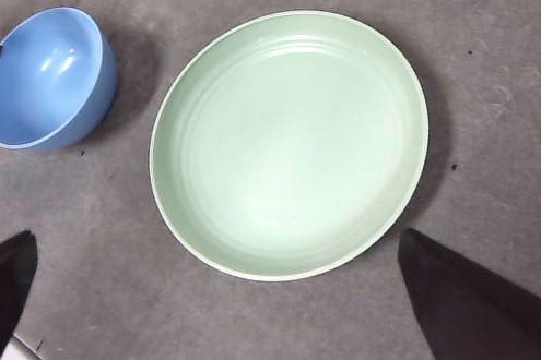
**Question:** For a two-finger grasp, how wide is the green plate at (290, 139)?
**Answer:** 20 cm or so.

**Question:** Of the two, the blue bowl at (47, 91) and the green plate at (290, 139), which is closest to the camera?
**Answer:** Pretty sure it's the green plate.

**Question:** Measure how far the blue bowl at (47, 91) and the green plate at (290, 139) are from each other.
**Answer:** I get 25 cm.

